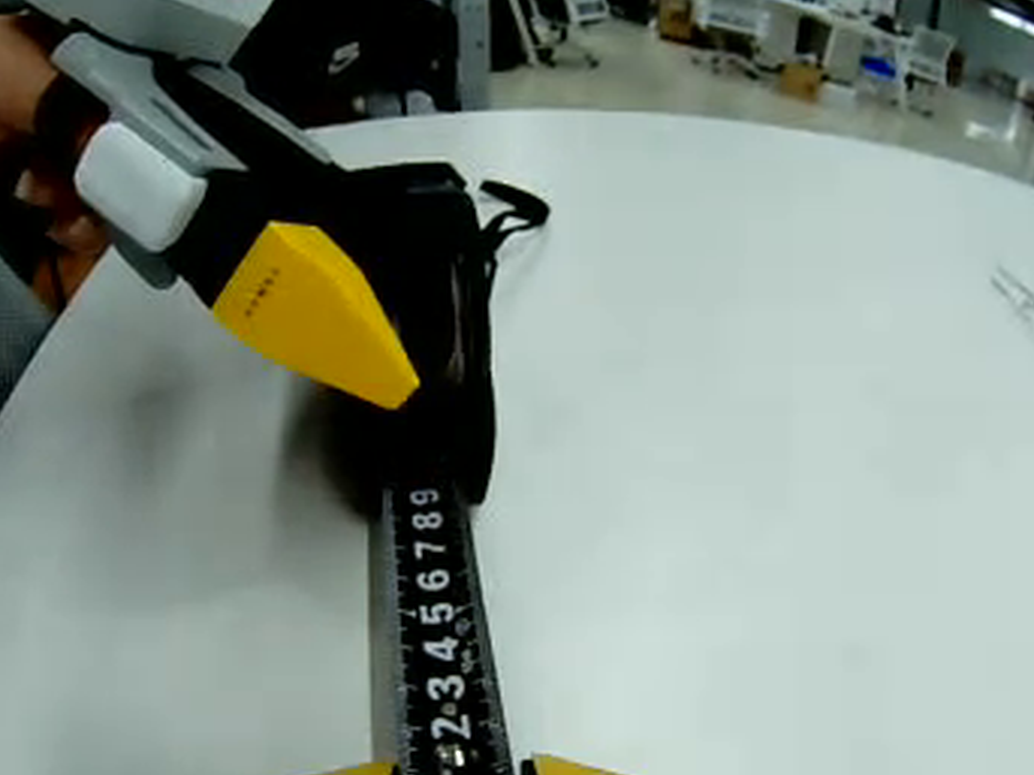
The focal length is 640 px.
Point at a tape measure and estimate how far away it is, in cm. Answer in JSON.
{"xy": [432, 625], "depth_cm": 14.3}
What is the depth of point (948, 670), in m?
0.139
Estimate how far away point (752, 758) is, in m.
0.132
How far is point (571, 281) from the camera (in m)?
0.295
